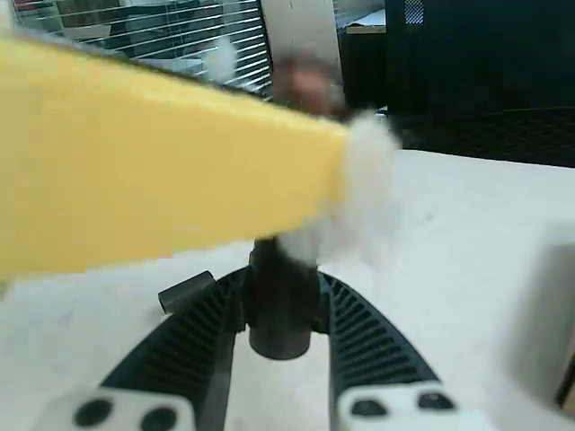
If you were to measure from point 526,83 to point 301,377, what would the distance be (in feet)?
2.058

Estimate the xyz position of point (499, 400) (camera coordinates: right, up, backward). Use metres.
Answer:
(0.093, -0.085, -0.185)

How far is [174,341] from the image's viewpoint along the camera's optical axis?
9.3cm

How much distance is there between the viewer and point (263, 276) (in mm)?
115

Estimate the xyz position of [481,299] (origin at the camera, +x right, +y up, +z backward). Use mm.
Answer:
(111, -50, -245)

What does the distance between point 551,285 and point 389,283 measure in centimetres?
9.7

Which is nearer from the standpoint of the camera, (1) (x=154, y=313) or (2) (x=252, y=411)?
(2) (x=252, y=411)

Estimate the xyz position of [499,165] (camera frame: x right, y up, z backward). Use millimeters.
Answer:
(200, 49, -399)

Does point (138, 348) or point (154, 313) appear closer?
point (138, 348)

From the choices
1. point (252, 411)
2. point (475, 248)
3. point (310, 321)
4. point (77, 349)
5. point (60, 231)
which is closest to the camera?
point (60, 231)

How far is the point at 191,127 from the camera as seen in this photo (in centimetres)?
7.0

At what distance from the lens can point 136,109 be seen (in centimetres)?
6.2

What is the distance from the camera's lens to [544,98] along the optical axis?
0.628 metres

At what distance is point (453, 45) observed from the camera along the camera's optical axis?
0.665 meters

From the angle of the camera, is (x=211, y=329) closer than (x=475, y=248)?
Yes

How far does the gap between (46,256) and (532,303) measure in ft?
0.837

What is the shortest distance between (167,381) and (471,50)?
2.349ft

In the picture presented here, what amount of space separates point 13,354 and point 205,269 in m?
0.120

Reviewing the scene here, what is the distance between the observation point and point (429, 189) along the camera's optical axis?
1.212 ft

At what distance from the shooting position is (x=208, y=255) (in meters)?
0.301

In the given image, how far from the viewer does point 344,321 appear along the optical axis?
10.3 centimetres

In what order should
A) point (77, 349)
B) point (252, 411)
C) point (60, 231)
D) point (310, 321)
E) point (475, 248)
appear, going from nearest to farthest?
point (60, 231) < point (310, 321) < point (252, 411) < point (77, 349) < point (475, 248)
